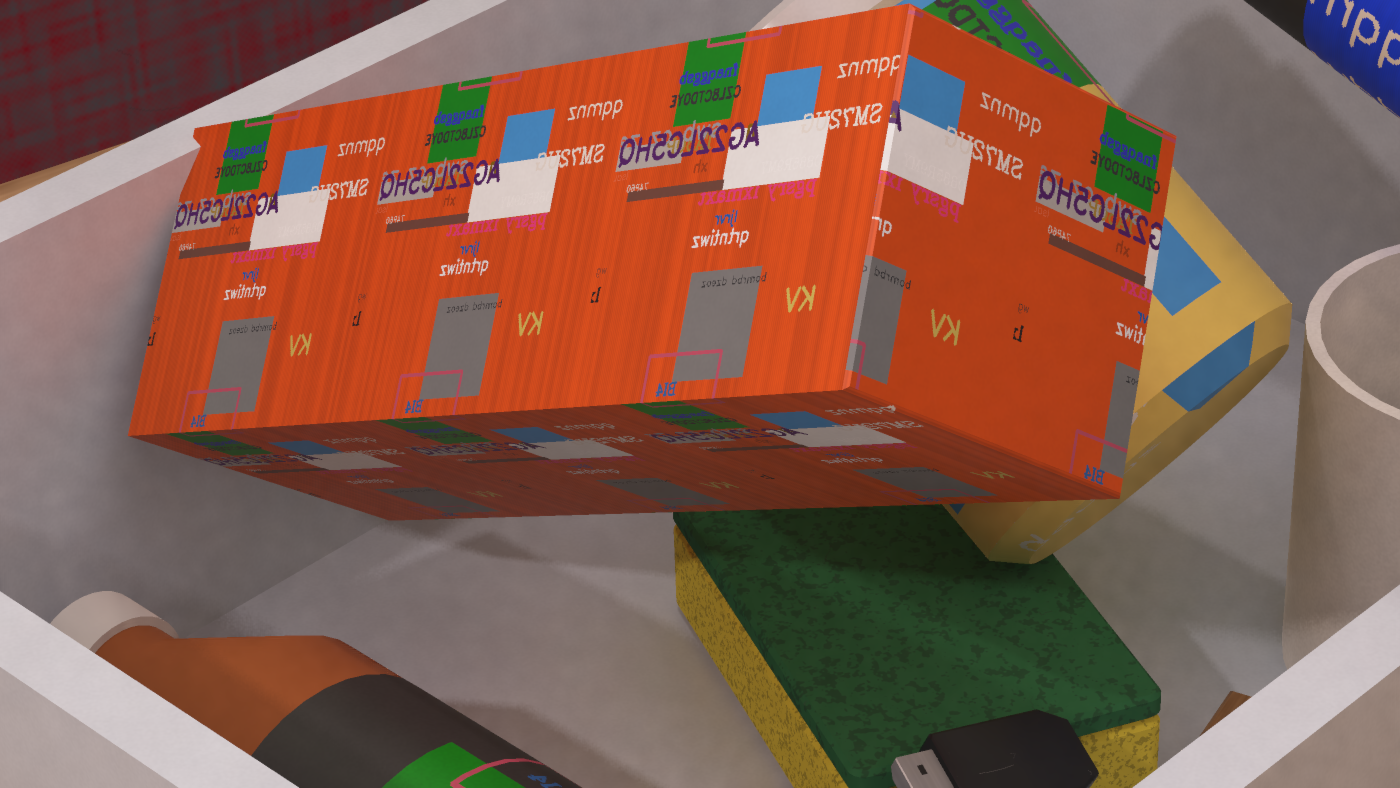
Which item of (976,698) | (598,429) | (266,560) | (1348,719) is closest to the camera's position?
(1348,719)

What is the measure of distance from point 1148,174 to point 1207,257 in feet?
0.308

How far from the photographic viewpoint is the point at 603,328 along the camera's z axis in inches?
25.34

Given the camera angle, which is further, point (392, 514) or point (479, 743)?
point (392, 514)

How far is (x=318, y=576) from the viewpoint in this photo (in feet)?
2.727

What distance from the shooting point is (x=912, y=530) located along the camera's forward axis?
78.9 cm

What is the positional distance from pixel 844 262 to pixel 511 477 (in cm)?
13.8

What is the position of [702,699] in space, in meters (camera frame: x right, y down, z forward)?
(0.001, 0.066, 0.789)

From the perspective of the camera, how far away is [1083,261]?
632mm

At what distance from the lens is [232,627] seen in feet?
2.676

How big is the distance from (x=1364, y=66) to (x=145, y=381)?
0.860 feet

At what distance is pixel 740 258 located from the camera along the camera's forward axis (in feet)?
2.038

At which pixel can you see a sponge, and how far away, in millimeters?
(900,640), 756 millimeters

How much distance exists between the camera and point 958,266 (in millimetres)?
611

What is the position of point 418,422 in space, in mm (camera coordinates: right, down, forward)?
(-53, 5, 682)

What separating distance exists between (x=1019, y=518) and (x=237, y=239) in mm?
168

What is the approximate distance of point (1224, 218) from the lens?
913 mm

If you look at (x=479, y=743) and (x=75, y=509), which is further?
(x=75, y=509)
